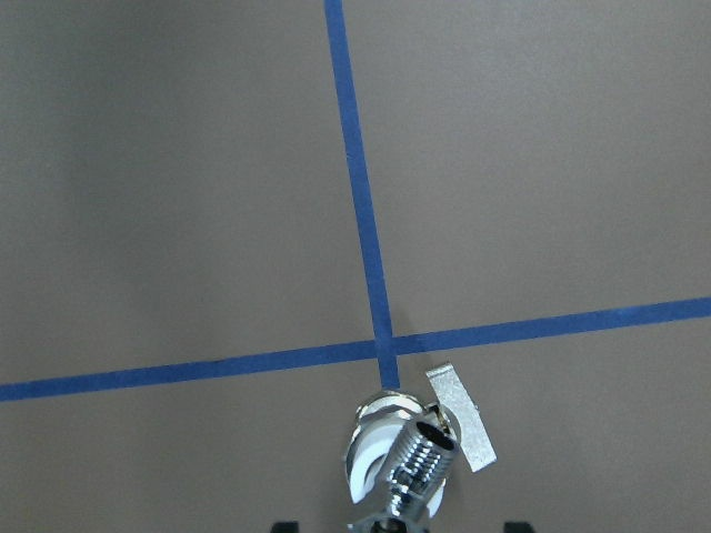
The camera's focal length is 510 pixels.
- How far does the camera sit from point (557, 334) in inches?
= 10.6
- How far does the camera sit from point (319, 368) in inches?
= 11.0
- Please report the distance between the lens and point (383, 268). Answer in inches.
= 11.0
